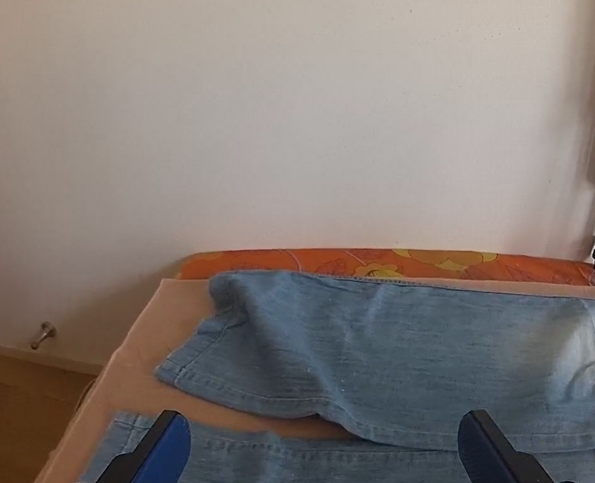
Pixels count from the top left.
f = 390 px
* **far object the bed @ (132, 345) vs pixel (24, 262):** pixel (24, 262)
